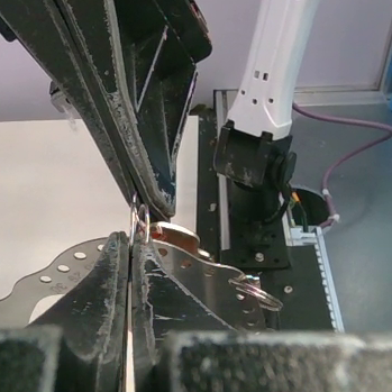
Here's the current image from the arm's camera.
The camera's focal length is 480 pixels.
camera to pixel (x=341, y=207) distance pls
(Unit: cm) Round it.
roughly 69 cm
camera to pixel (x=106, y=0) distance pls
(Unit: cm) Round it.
roughly 16 cm
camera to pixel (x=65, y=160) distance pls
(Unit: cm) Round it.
roughly 78 cm
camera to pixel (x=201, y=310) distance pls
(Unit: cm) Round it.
roughly 9 cm
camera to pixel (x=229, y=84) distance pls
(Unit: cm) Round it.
roughly 90 cm
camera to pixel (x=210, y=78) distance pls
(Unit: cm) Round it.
roughly 89 cm
